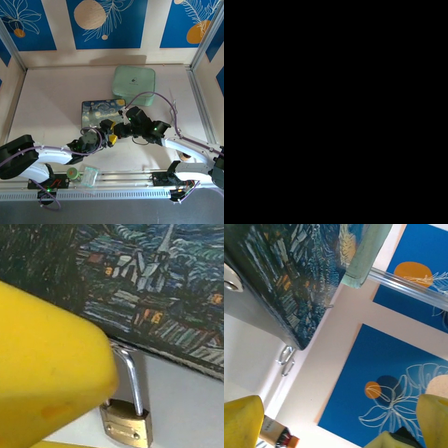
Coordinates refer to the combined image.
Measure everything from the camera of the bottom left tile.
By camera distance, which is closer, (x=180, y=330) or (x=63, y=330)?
(x=63, y=330)

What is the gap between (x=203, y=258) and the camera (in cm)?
15.2

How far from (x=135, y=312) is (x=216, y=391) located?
92mm

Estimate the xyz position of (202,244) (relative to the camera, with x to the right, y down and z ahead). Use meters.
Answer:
(0.034, -0.036, 0.154)

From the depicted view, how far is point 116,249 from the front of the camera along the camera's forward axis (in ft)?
0.55

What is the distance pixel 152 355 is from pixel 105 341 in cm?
8.4

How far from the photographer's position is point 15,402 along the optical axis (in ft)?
0.18

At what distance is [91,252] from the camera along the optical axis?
6.85 inches

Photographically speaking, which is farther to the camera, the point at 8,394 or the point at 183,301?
the point at 183,301

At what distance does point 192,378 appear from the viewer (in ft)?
0.76

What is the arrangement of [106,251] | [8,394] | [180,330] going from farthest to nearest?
[106,251] > [180,330] > [8,394]

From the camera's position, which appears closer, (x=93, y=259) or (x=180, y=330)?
(x=180, y=330)

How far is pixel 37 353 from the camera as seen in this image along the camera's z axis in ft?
0.20

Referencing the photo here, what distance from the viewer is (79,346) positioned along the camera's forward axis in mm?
67

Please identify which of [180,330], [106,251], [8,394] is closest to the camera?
[8,394]

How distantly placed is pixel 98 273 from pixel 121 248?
15 millimetres

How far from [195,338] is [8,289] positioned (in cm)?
9.6

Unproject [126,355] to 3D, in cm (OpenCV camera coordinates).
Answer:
(0.7, 1.0, 19.1)

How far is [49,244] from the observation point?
18.5 centimetres

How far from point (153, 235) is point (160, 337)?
0.146 feet

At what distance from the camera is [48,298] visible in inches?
7.03

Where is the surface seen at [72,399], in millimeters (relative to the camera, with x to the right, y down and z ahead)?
(-7, 11, 61)

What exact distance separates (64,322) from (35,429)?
0.81 inches
